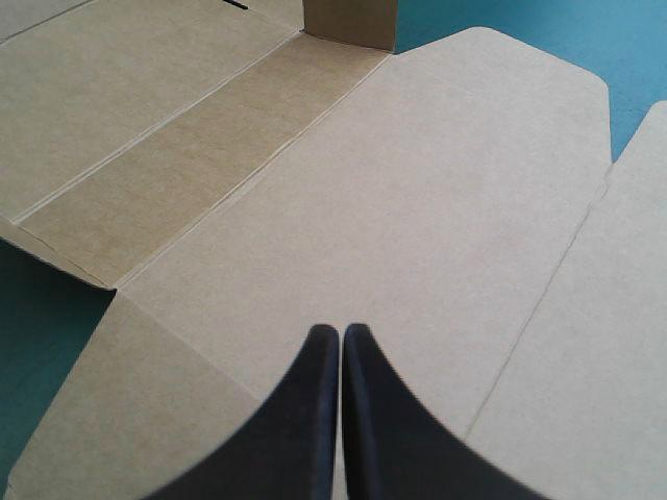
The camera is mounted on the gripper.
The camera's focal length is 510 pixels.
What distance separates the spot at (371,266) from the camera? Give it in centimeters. Approx. 29.9 cm
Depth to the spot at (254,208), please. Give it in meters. Approx. 0.322 m
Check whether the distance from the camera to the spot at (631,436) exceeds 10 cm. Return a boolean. True
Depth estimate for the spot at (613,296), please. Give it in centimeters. Approx. 29.5 cm
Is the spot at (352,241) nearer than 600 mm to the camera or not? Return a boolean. True
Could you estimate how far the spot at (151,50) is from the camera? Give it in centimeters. Approx. 42.2 cm
